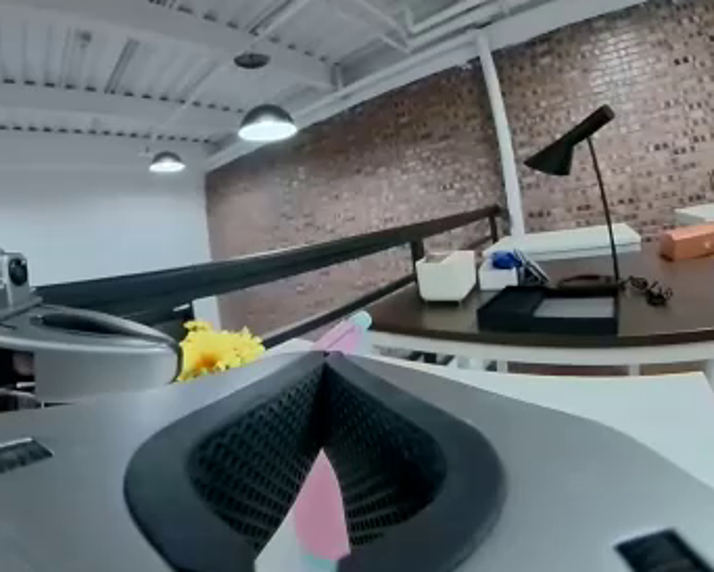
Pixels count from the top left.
Camera-to-point at (x=581, y=197) range?
2.14 m.
I'm trying to tell which is farther from the camera, the point at (x=591, y=55) or the point at (x=115, y=109).
The point at (x=115, y=109).
Estimate how far from the lens the point at (x=593, y=63) is.
1.76 m.
Camera distance of the point at (x=527, y=211)?
2.41 m.
How far away does the point at (x=579, y=46) sit from the point where this was shot?
1.77 m.
The point at (x=543, y=80) is how far from the camera?
2.03 m.
